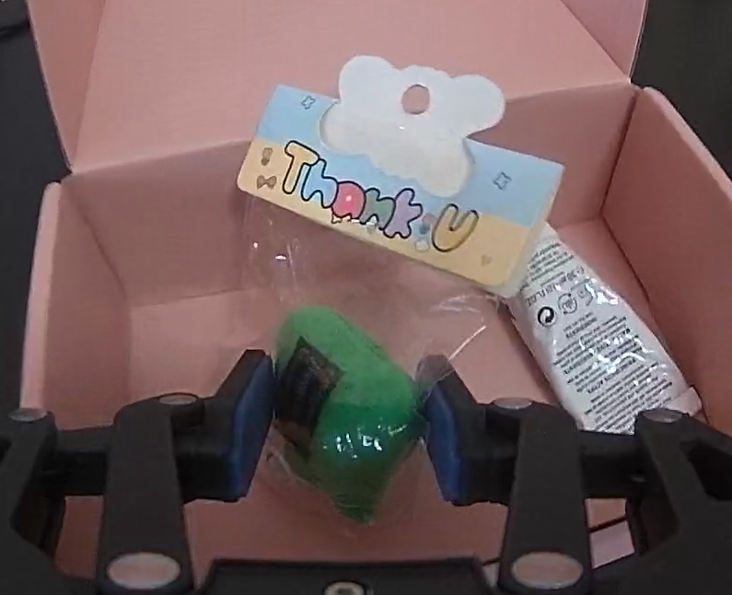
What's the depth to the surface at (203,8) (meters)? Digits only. 0.21
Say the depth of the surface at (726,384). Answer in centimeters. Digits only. 17
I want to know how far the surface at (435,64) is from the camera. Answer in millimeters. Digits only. 194
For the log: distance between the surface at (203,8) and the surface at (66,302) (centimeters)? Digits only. 12
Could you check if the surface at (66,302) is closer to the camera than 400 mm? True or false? true
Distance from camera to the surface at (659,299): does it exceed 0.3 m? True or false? false
